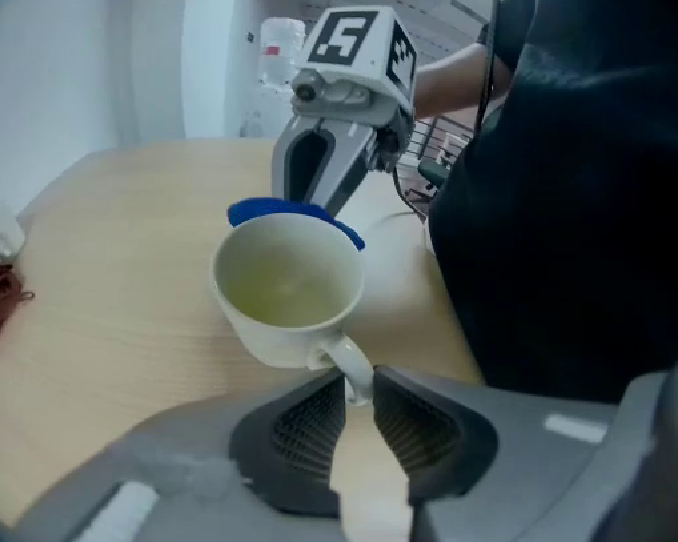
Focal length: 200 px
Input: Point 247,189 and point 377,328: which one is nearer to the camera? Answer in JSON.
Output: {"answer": "point 377,328"}
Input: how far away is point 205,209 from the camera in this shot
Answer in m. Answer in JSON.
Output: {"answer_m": 0.273}
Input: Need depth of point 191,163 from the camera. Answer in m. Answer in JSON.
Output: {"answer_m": 0.381}
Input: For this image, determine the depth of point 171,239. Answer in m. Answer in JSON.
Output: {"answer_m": 0.224}
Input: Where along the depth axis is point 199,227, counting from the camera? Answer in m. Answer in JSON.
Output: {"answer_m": 0.246}
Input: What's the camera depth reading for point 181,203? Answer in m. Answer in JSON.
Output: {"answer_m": 0.278}
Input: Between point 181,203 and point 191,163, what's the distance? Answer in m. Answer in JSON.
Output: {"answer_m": 0.196}
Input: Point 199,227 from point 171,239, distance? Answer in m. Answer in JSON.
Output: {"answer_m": 0.041}
